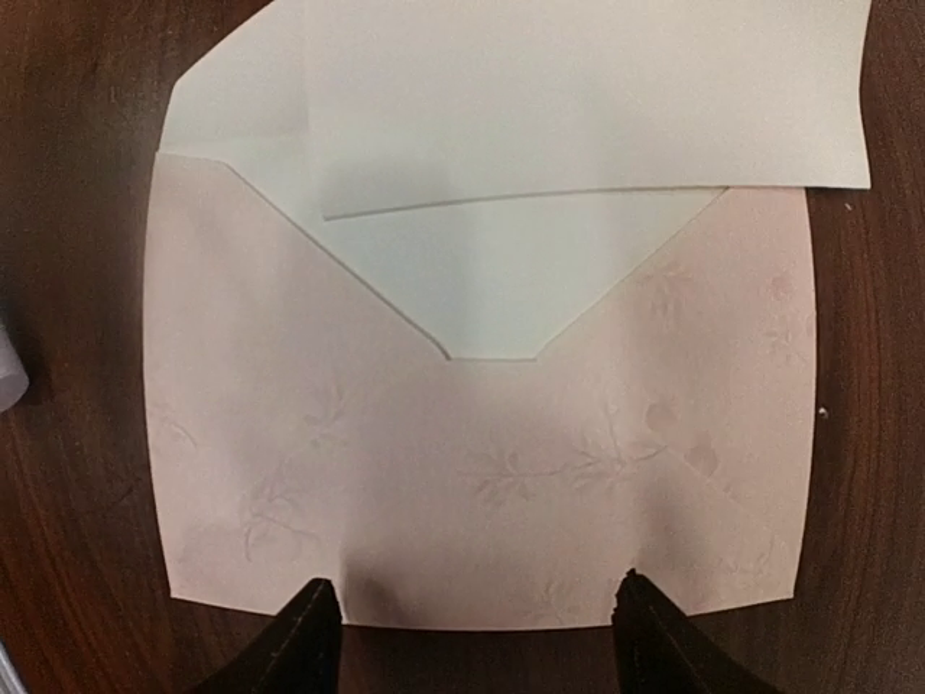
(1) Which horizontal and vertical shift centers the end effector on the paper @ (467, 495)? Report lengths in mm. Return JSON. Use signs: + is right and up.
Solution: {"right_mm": -2, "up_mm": 18}
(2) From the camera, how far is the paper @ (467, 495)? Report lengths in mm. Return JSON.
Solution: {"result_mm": 100}
